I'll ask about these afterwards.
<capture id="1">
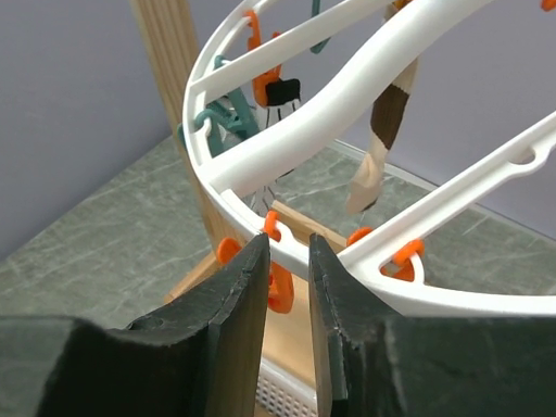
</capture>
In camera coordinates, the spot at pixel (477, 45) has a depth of 569 millimetres.
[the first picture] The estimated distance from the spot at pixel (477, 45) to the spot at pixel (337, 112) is 484 millimetres.
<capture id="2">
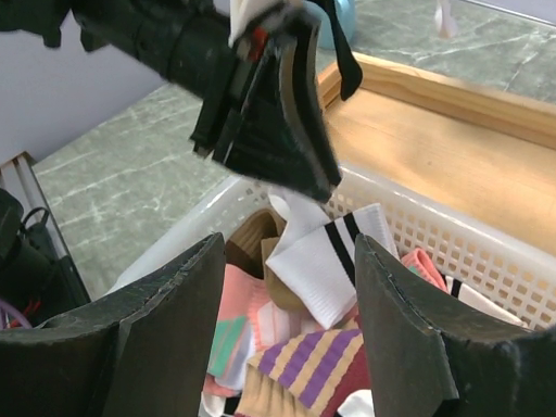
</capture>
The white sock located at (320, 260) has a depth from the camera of 370 millimetres.
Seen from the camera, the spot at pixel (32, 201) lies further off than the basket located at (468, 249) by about 326 millimetres.
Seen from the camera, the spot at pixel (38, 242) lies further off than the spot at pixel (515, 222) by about 158 millimetres.
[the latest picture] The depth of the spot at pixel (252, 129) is 267 millimetres.
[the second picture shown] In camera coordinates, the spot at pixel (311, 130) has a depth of 299 millimetres.
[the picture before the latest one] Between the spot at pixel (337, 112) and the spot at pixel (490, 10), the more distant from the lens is the spot at pixel (490, 10).
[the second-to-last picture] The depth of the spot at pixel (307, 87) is 822 millimetres.
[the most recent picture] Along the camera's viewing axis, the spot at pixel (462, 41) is 612 millimetres out.
